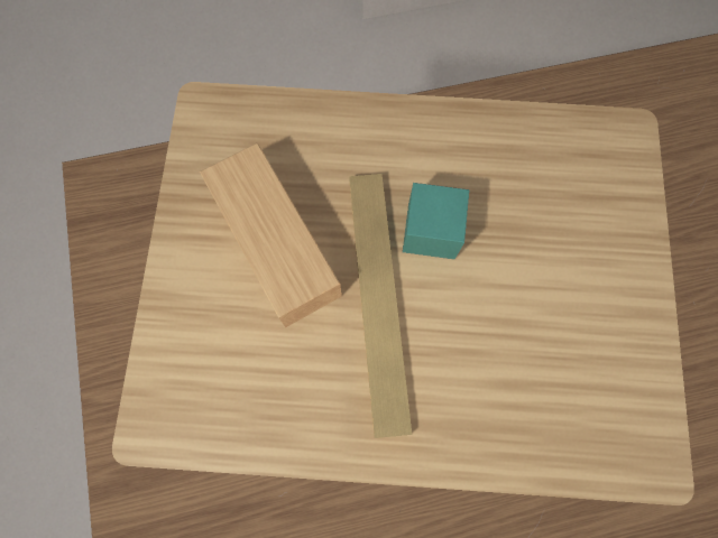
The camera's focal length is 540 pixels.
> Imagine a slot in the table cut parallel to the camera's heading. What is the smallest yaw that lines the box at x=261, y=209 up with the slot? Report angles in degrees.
~30 deg
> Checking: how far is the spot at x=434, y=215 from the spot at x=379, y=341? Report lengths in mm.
~94 mm
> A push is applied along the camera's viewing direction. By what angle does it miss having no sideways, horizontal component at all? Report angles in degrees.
~16 deg
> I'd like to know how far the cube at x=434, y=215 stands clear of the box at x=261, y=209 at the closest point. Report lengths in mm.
~55 mm
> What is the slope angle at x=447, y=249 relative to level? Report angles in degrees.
~90 deg
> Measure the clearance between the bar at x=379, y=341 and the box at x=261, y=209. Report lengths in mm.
~14 mm
